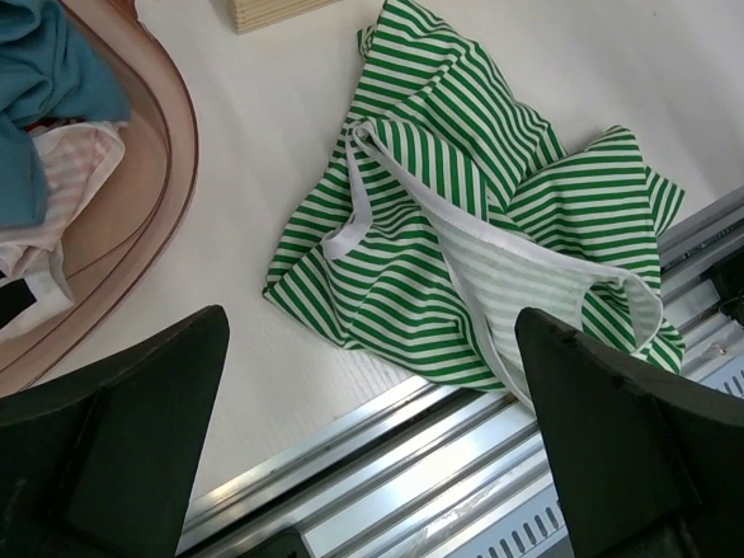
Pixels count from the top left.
Where is the cloth seen at (38, 69) left-right relative to the gripper fingers, and how far? Use m. 0.187 meters to the left.
How far ahead of the fingertips, in the direction they point, is the cloth seen at (38, 69)? Use m. Approx. 0.168 meters.
